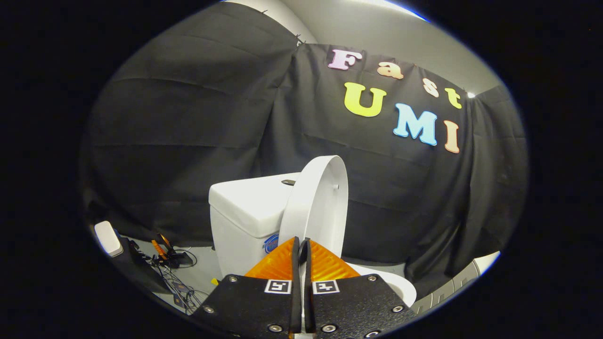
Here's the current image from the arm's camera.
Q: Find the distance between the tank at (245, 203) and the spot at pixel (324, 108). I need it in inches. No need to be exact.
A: 43 inches
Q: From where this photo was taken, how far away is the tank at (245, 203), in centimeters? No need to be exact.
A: 18 centimeters
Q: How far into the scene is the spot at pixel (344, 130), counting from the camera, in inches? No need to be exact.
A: 41 inches
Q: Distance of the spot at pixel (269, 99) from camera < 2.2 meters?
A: Yes
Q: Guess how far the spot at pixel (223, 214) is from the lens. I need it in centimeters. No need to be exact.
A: 19 centimeters
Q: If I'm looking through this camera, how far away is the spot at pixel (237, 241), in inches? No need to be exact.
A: 7 inches
